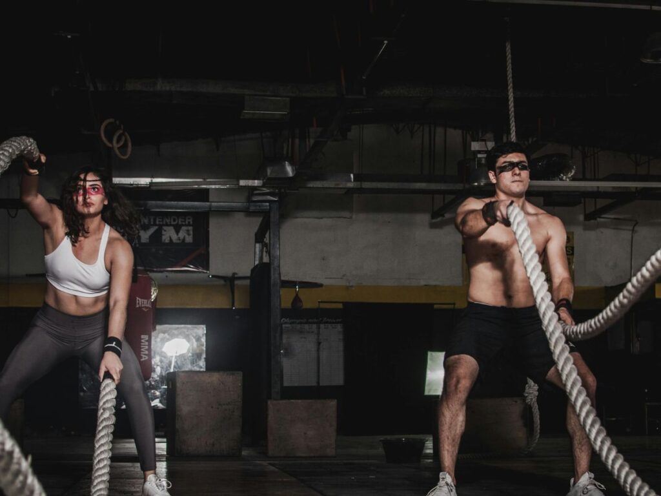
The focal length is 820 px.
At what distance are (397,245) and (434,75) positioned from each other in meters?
5.18

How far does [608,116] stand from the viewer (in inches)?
319

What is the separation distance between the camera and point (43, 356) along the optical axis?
131 inches

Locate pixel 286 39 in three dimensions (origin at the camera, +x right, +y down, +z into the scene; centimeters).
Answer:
(-37, -172, 677)

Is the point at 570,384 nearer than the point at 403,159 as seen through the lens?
Yes

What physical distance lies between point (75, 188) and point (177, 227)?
8360 mm

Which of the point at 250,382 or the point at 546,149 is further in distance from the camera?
the point at 546,149

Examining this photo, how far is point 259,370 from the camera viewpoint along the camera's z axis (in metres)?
8.38

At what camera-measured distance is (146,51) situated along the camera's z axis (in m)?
6.73

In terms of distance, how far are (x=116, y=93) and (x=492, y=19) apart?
3041 mm

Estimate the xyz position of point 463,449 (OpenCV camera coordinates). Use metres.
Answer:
(1.03, 1.56, 6.36)

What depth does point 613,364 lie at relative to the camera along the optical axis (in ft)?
39.4

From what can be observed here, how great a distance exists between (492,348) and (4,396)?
2.02 meters

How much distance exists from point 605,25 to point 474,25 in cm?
97

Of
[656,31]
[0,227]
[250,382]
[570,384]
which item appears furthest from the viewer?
[0,227]

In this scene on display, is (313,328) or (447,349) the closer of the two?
(447,349)

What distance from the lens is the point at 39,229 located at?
451 inches

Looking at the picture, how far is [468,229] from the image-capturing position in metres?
3.40

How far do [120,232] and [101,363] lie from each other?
0.71m

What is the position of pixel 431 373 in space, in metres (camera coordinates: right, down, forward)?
(1.48, 1.84, 12.02)

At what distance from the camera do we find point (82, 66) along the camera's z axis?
19.8ft

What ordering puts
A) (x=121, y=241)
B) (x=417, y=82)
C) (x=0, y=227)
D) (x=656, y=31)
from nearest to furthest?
(x=121, y=241)
(x=656, y=31)
(x=417, y=82)
(x=0, y=227)

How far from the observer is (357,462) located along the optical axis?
6.03m
